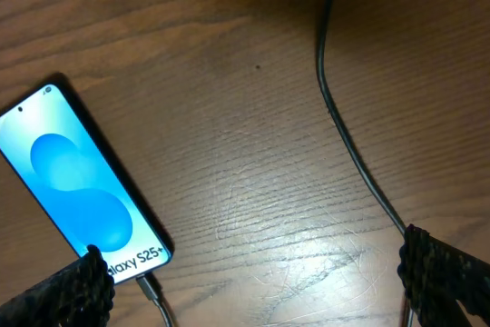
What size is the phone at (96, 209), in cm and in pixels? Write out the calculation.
True size ≈ 15.4 cm
Opposite edges: (22, 100), (140, 274)
Size in pixels = √((140 - 22)² + (274 - 100)²) = 210 px
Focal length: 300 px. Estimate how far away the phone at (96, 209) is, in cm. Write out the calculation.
Distance = focal length · true size / size in pixels = 300 · 15.4 / 210 = 22.0 cm
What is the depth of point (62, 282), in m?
0.077
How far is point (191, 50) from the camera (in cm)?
19.1
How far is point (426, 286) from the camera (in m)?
0.075
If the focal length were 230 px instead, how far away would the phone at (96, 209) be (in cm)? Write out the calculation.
Distance = focal length · true size / size in pixels = 230 · 15.4 / 210 = 16.9 cm
